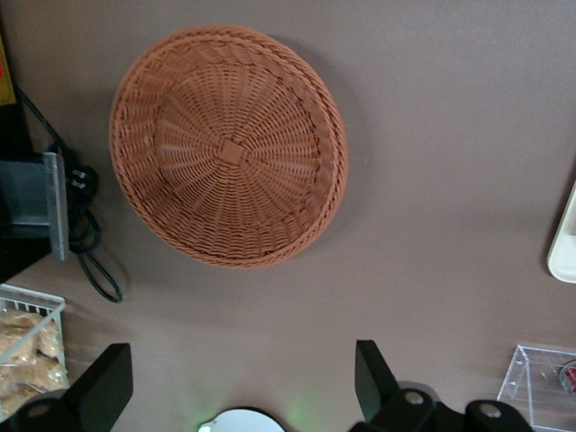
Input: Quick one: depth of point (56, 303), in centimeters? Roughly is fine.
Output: Looks like 65 cm.
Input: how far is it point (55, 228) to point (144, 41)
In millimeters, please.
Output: The distance is about 265 mm.
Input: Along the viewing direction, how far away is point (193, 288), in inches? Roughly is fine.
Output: I'd say 24 in.
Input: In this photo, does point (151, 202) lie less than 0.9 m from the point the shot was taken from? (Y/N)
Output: Y
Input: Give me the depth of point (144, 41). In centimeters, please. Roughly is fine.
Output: 47 cm.
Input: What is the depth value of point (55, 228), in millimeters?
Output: It's 504 mm away.
